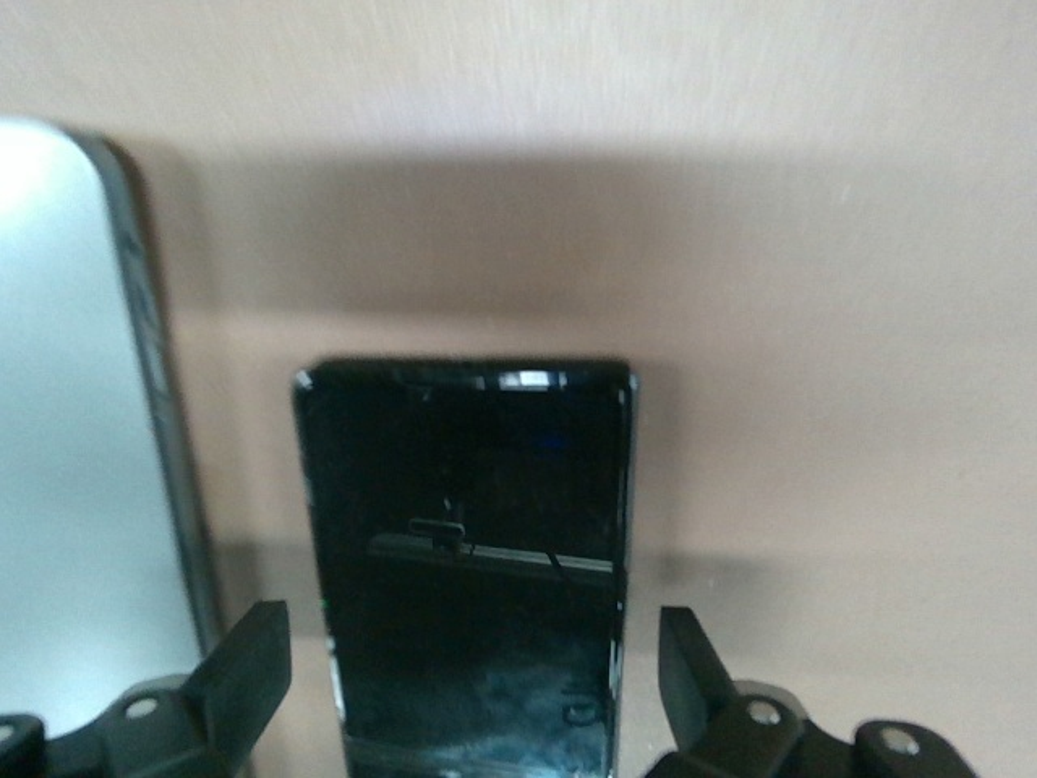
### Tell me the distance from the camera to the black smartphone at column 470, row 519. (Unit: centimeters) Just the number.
13.6

